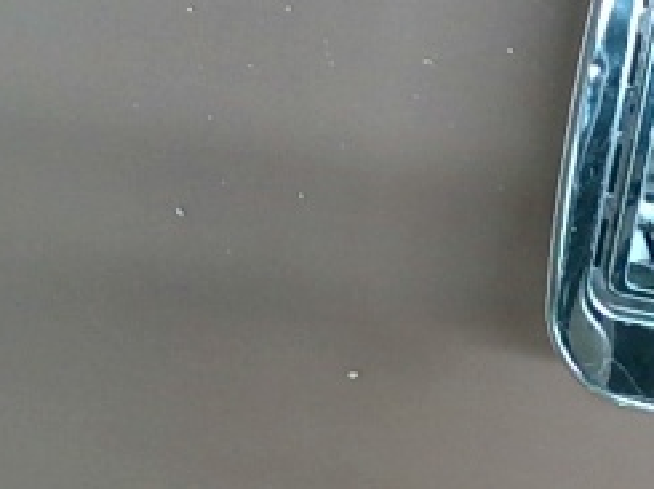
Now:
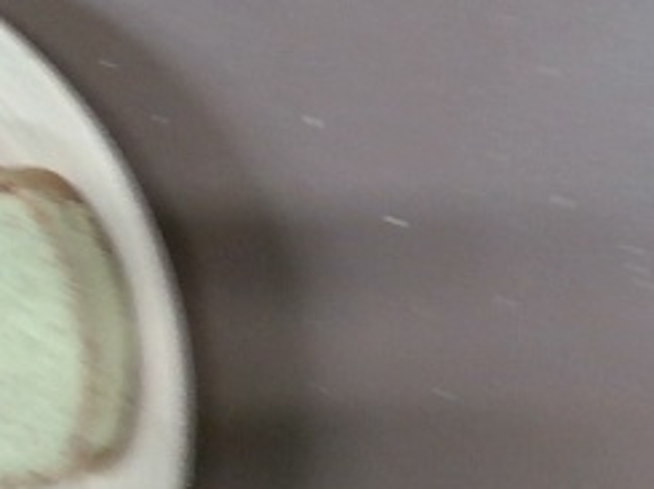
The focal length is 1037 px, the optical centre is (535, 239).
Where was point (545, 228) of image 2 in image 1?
[275, 24]
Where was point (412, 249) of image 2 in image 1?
[196, 27]
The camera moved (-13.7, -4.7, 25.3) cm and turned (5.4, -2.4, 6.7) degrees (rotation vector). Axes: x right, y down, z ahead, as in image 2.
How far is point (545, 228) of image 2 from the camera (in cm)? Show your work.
Match in image 1: (275, 24)
Lens distortion: small
Corrected for the turn = (275, 24) rotated by (-5.4, 2.4, -6.7) degrees = (307, 154)
Shift in x = 307 - 545 = -238 px
Pixels from centre = 307 - 535 = -228 px
Depth = (focal length * move right - pixels from centre * move ahead) / shift = (1037 * (-13.7) - (-228) * 25.3) / (-238) = (-14206.9 - (-5768.4)) / (-238) = -8438.5 / (-238) = 35.5 cm
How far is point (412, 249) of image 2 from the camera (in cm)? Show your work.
Match in image 1: (196, 27)
Lens distortion: small
Corrected for the turn = (196, 27) rotated by (-5.4, 2.4, -6.7) degrees = (231, 166)
Shift in x = 231 - 412 = -181 px
Pixels from centre = 231 - 535 = -304 px
Depth = (focal length * move right - pixels from centre * move ahead) / shift = (1037 * (-13.7) - (-304) * 25.3) / (-181) = (-14206.9 - (-7691.2)) / (-181) = -6515.7 / (-181) = 36.0 cm
